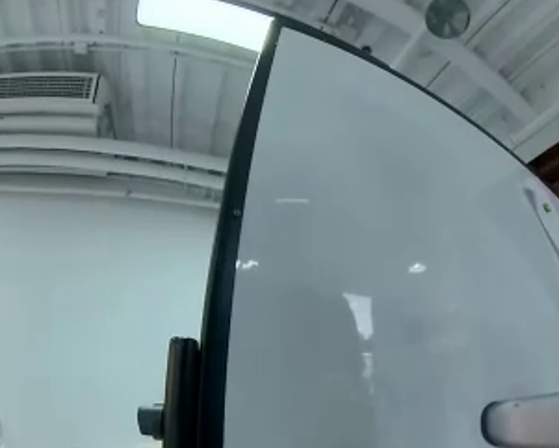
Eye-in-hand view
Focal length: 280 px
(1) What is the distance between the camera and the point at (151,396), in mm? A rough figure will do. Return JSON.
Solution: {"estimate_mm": 1499}
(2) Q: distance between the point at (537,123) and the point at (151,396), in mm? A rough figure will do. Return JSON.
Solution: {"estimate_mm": 2951}
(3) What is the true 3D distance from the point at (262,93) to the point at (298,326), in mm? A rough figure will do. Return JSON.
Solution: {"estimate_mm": 284}
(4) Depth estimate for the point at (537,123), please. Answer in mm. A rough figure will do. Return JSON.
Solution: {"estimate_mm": 1352}
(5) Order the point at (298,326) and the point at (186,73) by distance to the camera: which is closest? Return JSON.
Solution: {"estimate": "point at (298,326)"}
